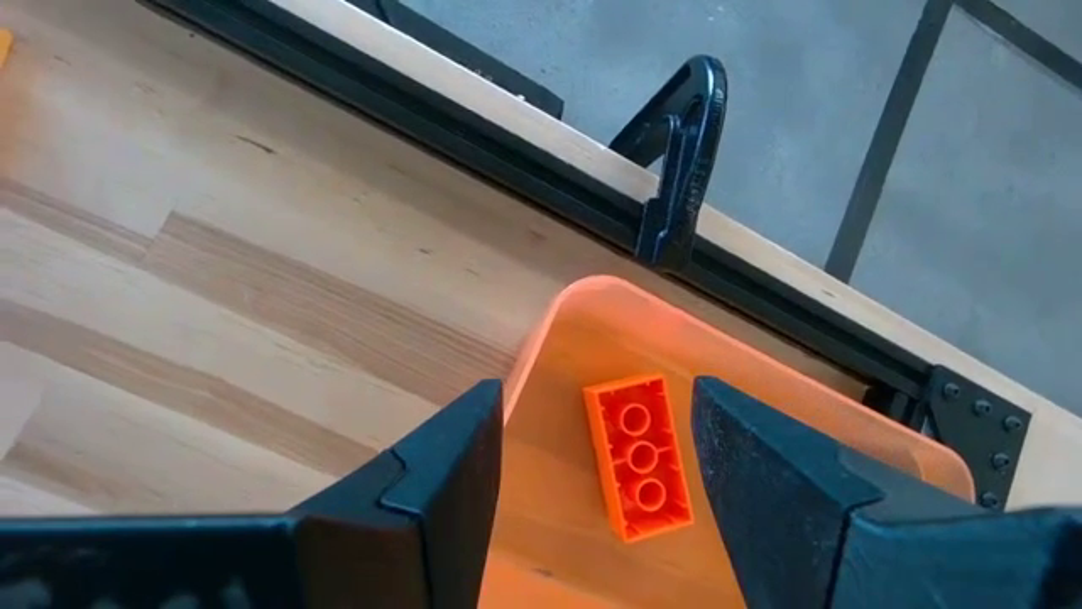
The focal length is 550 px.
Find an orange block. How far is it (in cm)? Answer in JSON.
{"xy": [636, 447], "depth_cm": 23.7}
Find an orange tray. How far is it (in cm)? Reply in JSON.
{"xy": [614, 335], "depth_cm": 25.3}
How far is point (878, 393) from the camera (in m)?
0.274
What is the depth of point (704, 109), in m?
0.230
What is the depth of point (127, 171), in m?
0.218
